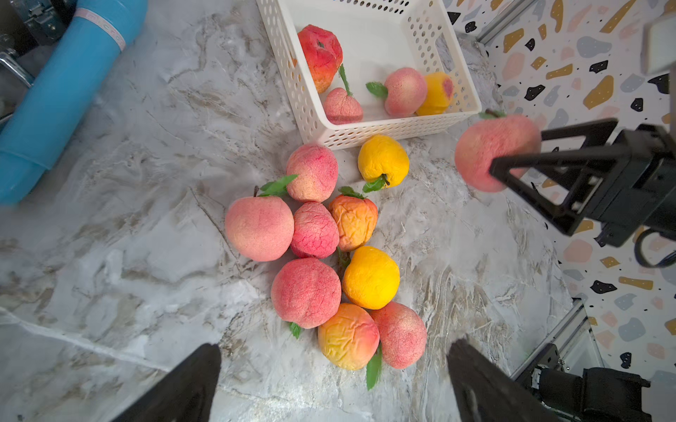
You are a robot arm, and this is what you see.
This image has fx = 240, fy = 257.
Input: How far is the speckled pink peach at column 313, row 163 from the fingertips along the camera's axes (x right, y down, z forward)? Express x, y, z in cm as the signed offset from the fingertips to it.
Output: (-2.3, -10.9, 16.8)
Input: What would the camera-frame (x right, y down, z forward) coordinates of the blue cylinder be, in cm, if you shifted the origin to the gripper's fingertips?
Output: (-23.3, -16.3, 11.1)
